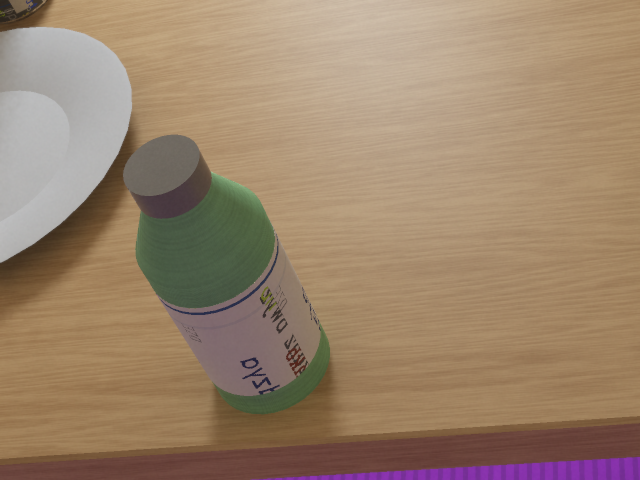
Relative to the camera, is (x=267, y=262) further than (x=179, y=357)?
No

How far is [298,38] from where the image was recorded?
71.4cm

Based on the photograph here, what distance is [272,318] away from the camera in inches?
20.61

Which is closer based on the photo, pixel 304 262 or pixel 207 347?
pixel 207 347

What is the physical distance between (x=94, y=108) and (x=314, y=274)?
18.0cm

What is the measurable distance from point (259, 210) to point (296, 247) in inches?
4.40

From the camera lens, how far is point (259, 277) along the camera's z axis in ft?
1.665

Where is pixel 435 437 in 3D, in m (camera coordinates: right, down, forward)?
(0.047, 0.080, 0.535)

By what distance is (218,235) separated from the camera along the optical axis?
0.492m

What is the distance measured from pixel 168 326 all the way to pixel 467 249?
0.142 meters

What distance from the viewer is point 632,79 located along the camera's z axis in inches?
24.59

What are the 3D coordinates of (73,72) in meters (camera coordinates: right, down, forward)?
(-0.137, -0.093, 0.734)

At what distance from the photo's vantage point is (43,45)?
75.4 cm

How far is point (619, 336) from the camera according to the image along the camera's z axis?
0.537 metres

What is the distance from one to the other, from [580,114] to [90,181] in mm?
245

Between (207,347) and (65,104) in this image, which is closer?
(207,347)

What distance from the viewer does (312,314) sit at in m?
0.555
